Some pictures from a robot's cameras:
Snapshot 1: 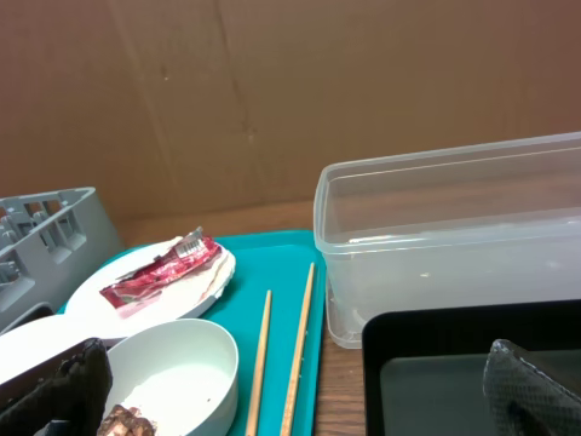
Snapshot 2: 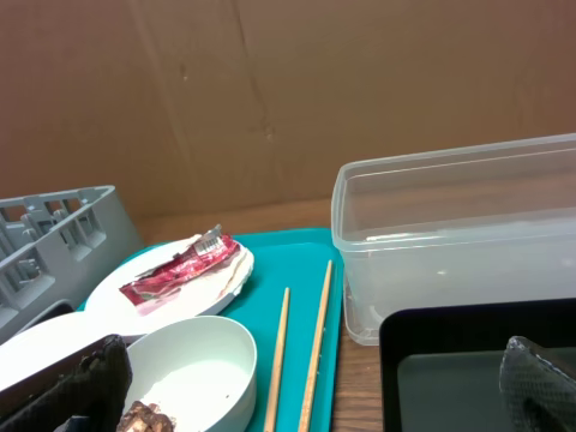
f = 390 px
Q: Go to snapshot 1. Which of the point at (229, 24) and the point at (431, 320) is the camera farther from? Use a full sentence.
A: Depth comparison of the point at (229, 24) and the point at (431, 320): the farther is the point at (229, 24).
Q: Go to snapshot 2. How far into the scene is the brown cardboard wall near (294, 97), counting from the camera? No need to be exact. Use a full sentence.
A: From the lens, the brown cardboard wall near (294, 97) is about 57 centimetres away.
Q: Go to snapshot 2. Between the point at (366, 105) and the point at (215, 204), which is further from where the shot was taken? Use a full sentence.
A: Comparing the point at (215, 204) with the point at (366, 105), the object at greater depth is the point at (215, 204).
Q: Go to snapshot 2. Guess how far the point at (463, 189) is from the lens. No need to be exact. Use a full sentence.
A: The point at (463, 189) is at a depth of 44 centimetres.
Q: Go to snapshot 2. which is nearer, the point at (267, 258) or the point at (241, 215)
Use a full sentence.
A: Between the point at (267, 258) and the point at (241, 215), the one more in the foreground is the point at (267, 258).
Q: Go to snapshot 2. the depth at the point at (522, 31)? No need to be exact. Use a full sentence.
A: Along the camera's viewing axis, the point at (522, 31) is 48 centimetres out.
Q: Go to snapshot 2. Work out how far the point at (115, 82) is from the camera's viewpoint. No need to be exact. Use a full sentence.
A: The camera sees the point at (115, 82) at a depth of 60 centimetres.
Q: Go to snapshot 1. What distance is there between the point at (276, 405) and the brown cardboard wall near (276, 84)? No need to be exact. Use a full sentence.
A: The Euclidean distance from the point at (276, 405) to the brown cardboard wall near (276, 84) measures 42 centimetres.
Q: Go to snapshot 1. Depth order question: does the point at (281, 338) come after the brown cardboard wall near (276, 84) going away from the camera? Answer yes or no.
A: No
